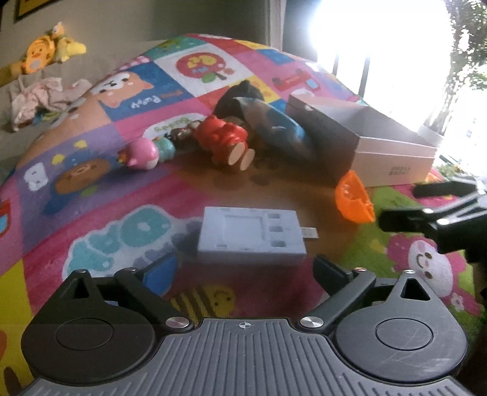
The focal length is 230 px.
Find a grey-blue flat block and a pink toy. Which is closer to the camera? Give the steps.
Grey-blue flat block: pixel (252, 234), depth ≈ 16.5 cm
Pink toy: pixel (142, 153), depth ≈ 23.7 cm
Depths: 16.5 < 23.7
Closer to the camera: grey-blue flat block
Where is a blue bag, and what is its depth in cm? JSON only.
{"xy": [274, 121], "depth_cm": 27.0}
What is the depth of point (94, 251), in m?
0.153
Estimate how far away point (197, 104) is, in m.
0.437
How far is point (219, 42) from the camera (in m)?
0.574
